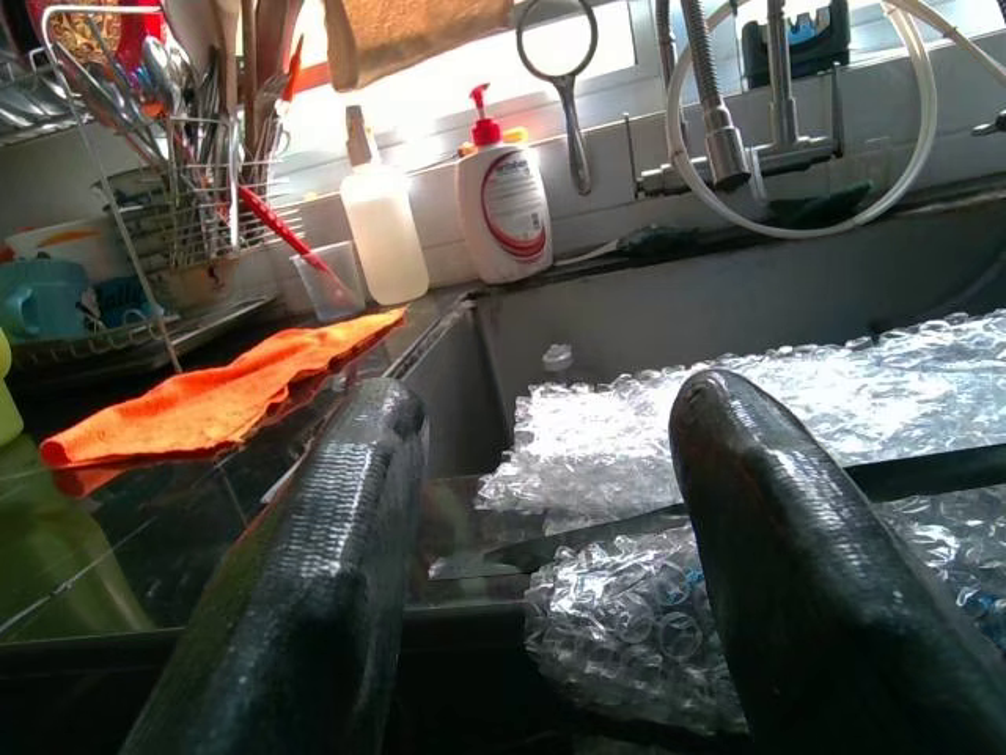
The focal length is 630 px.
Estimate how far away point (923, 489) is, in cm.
14.4
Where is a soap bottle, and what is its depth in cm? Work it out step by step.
Pixel: (374, 192)
Edges: (346, 211), (407, 197)
Apparent size = √((407 - 346)² + (211 - 197)²) = 63 px
Real size ≈ 6.7 cm
Depth = focal length · real size / apparent size = 630 · 6.7 / 63 = 67.0 cm
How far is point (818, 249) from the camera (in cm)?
58.0
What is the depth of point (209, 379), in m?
0.48
